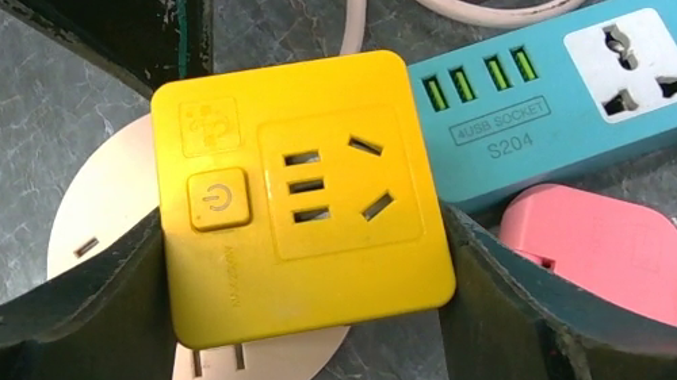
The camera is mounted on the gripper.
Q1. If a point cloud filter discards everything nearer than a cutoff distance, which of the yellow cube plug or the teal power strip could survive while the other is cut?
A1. the teal power strip

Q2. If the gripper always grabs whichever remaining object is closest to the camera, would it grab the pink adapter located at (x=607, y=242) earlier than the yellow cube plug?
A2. no

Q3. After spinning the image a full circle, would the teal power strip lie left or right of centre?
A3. right

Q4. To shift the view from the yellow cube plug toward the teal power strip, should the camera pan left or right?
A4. right

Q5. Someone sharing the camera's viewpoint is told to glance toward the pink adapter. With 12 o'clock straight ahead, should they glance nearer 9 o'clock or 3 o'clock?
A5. 3 o'clock

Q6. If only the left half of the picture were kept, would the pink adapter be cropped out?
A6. yes

